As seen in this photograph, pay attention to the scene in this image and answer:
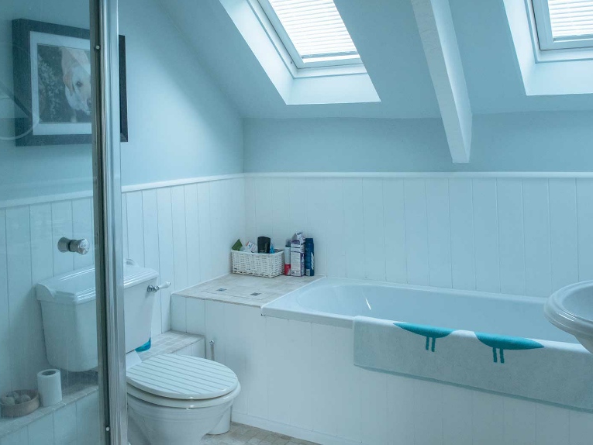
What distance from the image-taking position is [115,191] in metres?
1.93

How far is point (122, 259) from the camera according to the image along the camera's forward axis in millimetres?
1968

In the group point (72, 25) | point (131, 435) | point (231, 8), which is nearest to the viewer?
point (72, 25)

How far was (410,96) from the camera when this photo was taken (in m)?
3.21

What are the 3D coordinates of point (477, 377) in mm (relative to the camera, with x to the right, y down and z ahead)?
(701, 603, 2507)

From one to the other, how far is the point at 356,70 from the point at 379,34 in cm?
60

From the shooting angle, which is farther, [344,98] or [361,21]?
[344,98]

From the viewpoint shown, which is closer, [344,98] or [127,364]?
[127,364]

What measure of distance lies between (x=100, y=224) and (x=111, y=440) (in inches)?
26.0

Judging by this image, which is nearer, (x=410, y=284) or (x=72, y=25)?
(x=72, y=25)

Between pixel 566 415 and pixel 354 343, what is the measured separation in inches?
34.4

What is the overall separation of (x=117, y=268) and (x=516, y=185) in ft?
6.53

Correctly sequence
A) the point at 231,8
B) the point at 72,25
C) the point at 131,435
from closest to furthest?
the point at 72,25 → the point at 131,435 → the point at 231,8

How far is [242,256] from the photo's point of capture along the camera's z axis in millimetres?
3753

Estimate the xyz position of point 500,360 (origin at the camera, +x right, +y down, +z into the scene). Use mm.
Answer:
(774, 526, 2450)

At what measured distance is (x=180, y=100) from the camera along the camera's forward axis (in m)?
3.35

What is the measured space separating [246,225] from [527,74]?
1.82 meters

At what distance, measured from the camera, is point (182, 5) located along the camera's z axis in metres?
3.17

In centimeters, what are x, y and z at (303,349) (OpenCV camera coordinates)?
(3, 57, 295)

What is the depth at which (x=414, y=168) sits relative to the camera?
3403mm

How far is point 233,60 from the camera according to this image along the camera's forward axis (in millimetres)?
3409

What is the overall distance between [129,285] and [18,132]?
1.00 m

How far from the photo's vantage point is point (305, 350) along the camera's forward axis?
2945 millimetres
